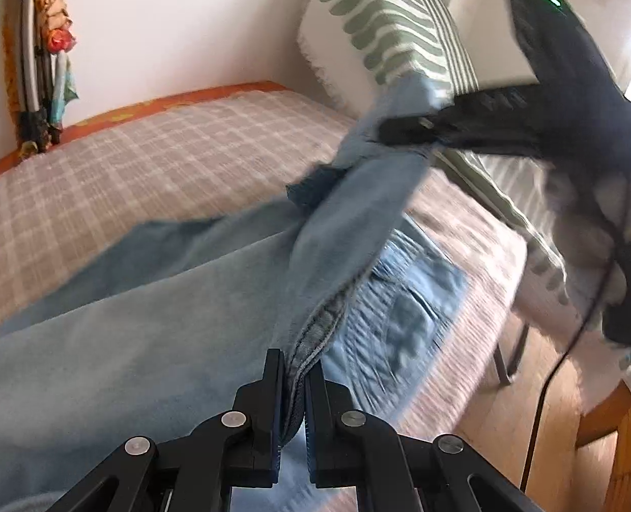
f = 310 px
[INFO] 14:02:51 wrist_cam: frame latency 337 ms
**From the camera, how far is the checked bed at x=106, y=164? No need to be exact. Tell me briefly.**
0.32 m or so.

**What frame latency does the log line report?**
The log line reports a frame latency of 337 ms.

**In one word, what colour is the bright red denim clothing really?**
Blue

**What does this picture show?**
Two black grippers are handling denim clothing on a bed with a checked cover.

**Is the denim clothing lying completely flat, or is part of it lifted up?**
Part of it is lifted up.

